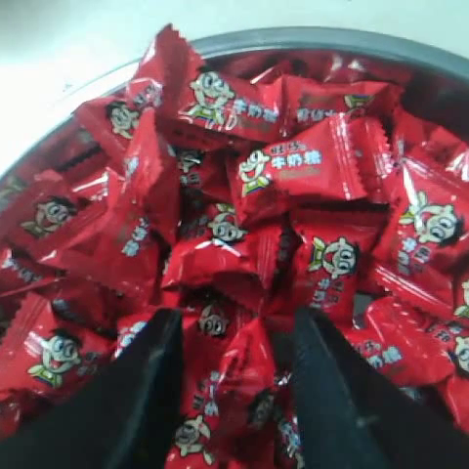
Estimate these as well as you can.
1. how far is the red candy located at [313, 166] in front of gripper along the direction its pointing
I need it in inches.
1.3 inches.
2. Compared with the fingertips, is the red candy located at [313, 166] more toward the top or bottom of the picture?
Top.
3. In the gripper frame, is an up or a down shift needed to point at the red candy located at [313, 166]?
Up.
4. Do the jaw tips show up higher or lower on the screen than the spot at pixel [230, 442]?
Higher.
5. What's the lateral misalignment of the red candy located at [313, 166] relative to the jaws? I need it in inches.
0.9 inches right.
